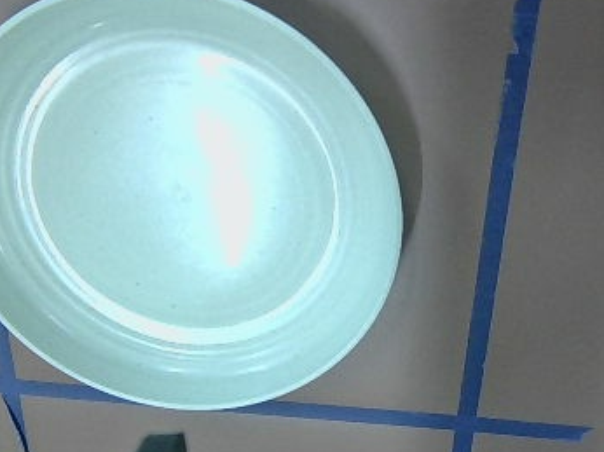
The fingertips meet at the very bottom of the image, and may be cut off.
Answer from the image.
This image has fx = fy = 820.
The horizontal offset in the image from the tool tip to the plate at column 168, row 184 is 10.5 cm left.
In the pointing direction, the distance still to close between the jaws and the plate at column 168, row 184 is 20.4 cm.
